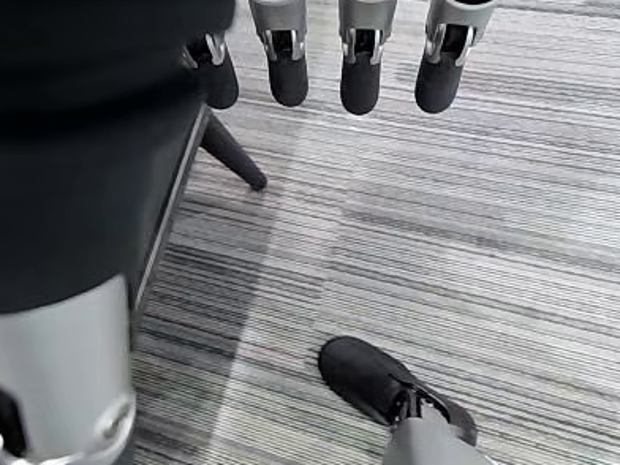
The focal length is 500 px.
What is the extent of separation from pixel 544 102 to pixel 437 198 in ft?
0.59

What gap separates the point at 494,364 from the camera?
54.6 cm

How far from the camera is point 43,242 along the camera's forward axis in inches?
2.62

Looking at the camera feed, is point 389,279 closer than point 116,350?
No

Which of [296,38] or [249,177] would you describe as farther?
[249,177]

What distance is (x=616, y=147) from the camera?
22.69 inches

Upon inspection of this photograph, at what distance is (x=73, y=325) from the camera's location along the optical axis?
7.6 centimetres

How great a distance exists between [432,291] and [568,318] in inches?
5.79

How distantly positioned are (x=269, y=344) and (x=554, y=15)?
1.820ft

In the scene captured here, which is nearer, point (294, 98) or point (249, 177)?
point (294, 98)

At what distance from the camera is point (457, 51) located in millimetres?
141

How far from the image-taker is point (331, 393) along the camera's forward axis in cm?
57.3

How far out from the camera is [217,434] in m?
0.59

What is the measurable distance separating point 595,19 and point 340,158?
0.37 meters

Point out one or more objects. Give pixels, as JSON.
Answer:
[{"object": "carpet", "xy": [600, 179]}]

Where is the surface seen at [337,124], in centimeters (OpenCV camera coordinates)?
(3.8, -14.6, 66.3)

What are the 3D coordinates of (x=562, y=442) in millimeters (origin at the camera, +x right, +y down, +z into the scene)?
(261, 216, 515)

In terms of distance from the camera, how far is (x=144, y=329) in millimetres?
645
